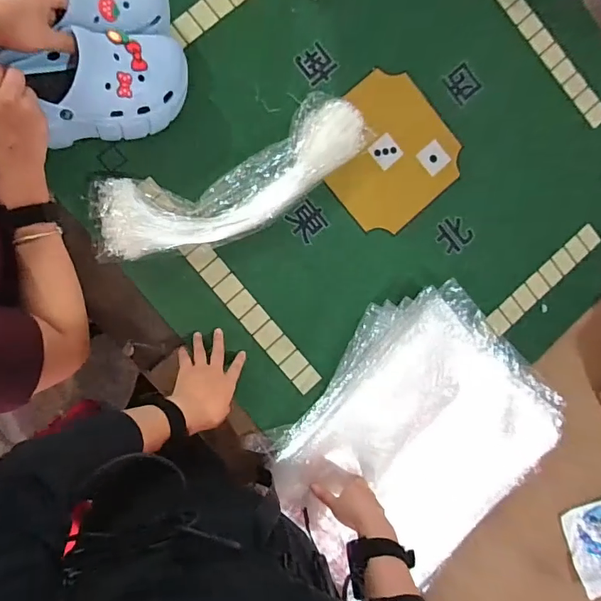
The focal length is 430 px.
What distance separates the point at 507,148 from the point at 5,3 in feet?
2.399

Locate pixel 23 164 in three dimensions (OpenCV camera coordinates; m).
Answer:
(-0.323, -0.157, 0.473)

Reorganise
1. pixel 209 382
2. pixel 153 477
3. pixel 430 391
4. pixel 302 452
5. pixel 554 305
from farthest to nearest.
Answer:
1. pixel 554 305
2. pixel 430 391
3. pixel 302 452
4. pixel 209 382
5. pixel 153 477

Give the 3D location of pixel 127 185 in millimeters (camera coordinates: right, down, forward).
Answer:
(-238, -154, 571)

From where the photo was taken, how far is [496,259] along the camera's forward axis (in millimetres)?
762

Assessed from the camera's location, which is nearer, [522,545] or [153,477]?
[153,477]

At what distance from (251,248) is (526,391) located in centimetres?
47.7

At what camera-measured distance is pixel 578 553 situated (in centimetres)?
75.1

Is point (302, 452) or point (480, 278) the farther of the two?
point (480, 278)

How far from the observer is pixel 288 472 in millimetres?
621

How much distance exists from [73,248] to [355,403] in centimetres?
47.3

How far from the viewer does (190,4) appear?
0.645 meters

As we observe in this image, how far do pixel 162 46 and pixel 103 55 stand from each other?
75mm

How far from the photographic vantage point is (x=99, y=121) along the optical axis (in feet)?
1.803

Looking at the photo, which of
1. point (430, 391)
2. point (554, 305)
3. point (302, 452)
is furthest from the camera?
point (554, 305)

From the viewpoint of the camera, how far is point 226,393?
1.778 feet

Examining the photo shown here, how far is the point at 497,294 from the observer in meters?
0.742

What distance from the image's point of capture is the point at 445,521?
0.691 meters

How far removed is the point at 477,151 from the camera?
0.789 metres

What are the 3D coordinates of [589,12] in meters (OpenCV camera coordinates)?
(0.452, -0.455, 0.806)

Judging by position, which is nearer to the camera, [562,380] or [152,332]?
[152,332]

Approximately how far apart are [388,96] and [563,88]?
0.288m

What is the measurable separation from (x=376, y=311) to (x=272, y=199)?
0.746ft
